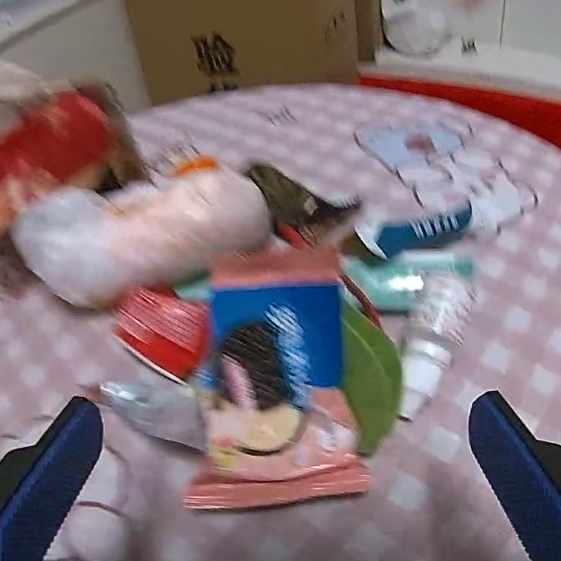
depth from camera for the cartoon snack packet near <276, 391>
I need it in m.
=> 0.153 m
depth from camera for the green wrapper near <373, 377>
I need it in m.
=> 0.158 m
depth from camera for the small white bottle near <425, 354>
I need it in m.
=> 0.170 m
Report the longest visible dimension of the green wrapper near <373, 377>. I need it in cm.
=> 5.1 cm
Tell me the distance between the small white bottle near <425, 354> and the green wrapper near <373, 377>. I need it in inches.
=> 1.0 in
